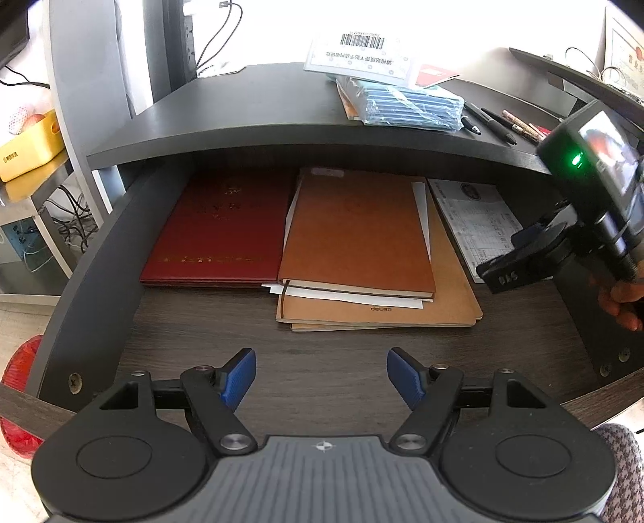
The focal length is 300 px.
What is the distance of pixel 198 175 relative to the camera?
1.419 feet

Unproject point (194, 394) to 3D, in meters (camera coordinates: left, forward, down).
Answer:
(0.039, 0.079, 0.033)

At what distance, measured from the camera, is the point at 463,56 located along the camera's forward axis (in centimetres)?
51.5

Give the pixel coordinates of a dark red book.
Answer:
(217,229)

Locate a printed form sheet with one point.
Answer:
[479,217]

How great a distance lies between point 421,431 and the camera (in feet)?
0.208

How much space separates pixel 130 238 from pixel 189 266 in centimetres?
7.5

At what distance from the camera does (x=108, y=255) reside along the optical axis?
0.230 metres

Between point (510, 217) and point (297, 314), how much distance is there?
36.4 cm

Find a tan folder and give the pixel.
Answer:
[451, 298]

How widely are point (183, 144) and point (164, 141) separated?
0.91 inches

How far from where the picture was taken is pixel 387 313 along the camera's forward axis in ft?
0.933

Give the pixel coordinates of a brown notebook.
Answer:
(354, 233)

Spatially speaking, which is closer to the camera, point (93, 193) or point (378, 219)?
point (378, 219)

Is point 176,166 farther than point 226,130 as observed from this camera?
Yes

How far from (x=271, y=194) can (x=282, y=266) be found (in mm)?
145

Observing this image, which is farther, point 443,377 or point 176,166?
point 176,166

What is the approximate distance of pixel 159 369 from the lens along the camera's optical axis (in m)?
0.248

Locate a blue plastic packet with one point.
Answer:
(407, 105)

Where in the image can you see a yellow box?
(28, 149)

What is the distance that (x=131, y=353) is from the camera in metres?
0.254

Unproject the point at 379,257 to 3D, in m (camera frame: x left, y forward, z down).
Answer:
(-0.055, 0.312, -0.028)

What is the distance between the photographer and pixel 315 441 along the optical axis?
6.1 centimetres
